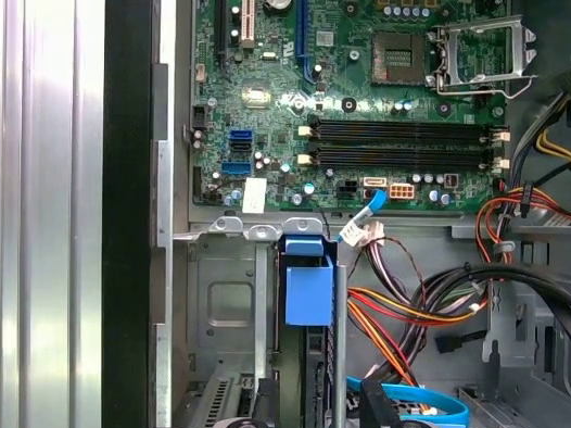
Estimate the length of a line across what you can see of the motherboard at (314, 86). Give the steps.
True size ≈ 22.3 cm
Edge pixels: (193, 86), (481, 88)
Apparent size = √((481 − 193)² + (88 − 86)²) = 288 px
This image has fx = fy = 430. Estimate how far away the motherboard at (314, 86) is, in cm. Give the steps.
Distance = focal length × true size ÷ apparent size = 430 × 22.3 ÷ 288 = 33.3 cm
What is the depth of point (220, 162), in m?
0.325
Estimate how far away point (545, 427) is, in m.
0.283
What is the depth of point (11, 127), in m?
0.340
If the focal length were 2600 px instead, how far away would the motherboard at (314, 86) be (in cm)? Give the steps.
Distance = focal length × true size ÷ apparent size = 2600 × 22.3 ÷ 288 = 201.3 cm
